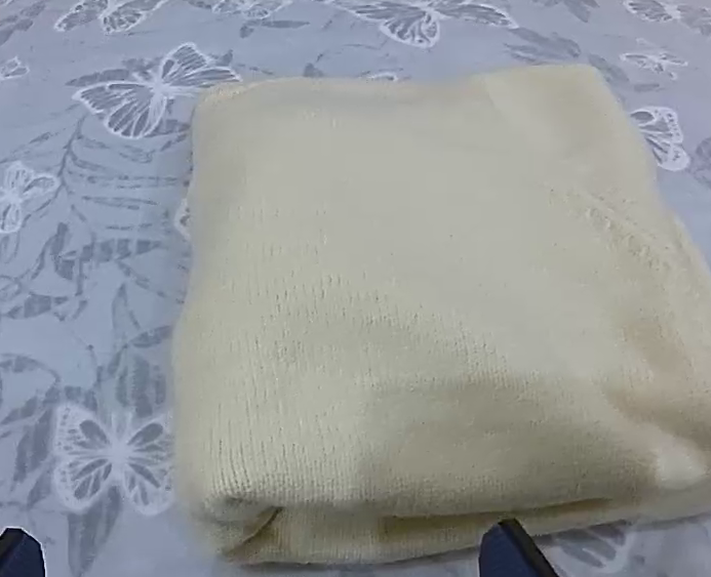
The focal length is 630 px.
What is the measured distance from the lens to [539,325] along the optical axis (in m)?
0.215

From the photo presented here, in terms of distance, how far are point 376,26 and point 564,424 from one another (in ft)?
1.408

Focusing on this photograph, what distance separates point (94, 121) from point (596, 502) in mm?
412

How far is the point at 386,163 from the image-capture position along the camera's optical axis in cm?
26.8

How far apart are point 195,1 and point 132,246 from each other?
1.179 ft

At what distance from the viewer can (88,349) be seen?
297mm

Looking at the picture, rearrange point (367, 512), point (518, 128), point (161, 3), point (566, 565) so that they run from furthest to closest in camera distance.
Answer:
point (161, 3) > point (518, 128) > point (566, 565) > point (367, 512)

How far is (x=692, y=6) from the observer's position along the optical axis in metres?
0.604

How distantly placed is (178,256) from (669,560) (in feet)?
0.946

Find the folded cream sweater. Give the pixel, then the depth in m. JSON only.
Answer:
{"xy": [450, 316], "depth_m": 0.214}

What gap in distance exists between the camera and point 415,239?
9.30 inches

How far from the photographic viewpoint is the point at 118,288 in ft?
1.061

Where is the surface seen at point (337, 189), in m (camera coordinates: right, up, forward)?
(-0.007, 0.040, 0.253)

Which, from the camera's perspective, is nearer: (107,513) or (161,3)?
(107,513)

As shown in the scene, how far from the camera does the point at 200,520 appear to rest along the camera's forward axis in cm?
19.3

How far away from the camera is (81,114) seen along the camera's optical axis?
1.456 feet

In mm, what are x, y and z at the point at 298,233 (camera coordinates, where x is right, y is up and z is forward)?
(-21, 21, 234)

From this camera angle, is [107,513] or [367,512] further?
[107,513]
